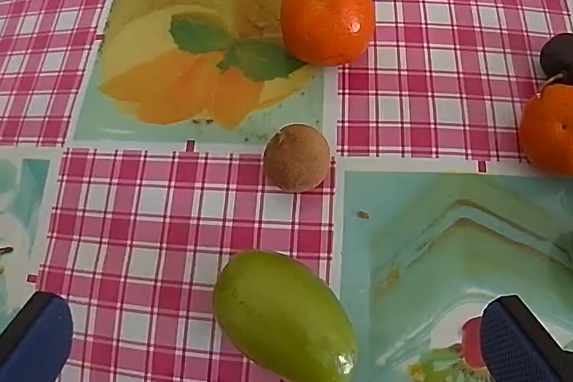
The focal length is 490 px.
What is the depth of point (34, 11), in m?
0.250
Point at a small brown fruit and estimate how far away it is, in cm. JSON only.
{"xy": [296, 156], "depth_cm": 17.7}
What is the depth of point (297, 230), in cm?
18.8
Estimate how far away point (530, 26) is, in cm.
21.2
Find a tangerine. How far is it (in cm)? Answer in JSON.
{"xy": [563, 120], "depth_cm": 16.3}
